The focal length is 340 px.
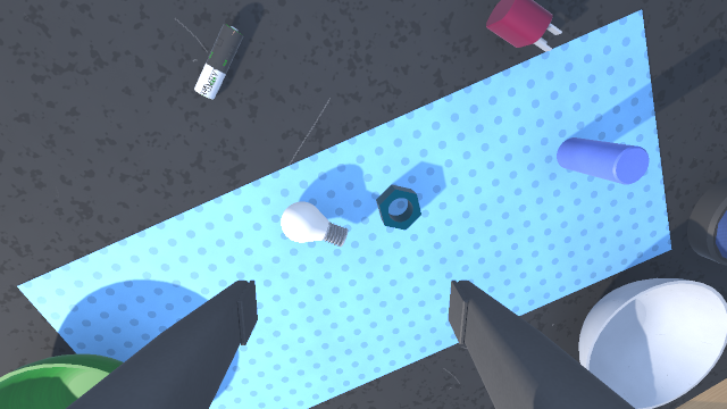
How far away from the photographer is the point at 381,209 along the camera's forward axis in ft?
0.90

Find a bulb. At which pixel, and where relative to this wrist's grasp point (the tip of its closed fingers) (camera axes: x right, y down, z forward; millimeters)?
(310, 225), offset (-37, -17, 139)

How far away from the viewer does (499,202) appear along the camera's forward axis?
0.999ft

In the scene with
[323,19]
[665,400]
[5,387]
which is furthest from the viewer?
[665,400]

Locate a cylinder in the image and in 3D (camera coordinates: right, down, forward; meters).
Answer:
(603, 159), at (0.176, -0.033, 0.247)

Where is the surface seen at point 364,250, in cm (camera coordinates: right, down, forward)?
(0.1, 4.1, 30.2)

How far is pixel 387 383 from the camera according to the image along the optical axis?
35.0 centimetres

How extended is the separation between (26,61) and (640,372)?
606 mm

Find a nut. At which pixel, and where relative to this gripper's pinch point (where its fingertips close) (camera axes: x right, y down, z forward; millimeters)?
[403, 217], offset (38, -22, 169)

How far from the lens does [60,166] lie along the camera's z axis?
0.25 m

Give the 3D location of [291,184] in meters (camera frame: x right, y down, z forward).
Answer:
(-0.059, -0.016, 0.277)

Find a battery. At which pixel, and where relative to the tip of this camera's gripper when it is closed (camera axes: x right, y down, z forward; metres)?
(218, 61), offset (-0.097, -0.132, 0.116)

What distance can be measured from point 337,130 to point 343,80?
0.124ft

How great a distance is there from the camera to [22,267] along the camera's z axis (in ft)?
0.89

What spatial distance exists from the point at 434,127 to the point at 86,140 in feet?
0.87

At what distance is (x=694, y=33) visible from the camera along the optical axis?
28.2 centimetres

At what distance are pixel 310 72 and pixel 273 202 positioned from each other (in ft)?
0.35

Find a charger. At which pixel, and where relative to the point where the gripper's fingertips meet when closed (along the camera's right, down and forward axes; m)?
(521, 23), offset (0.112, -0.157, 0.114)

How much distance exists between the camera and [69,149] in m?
0.25

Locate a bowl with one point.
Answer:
(654, 339)

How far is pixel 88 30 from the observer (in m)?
0.23

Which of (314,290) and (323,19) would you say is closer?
(323,19)

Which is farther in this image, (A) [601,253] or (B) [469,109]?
(A) [601,253]
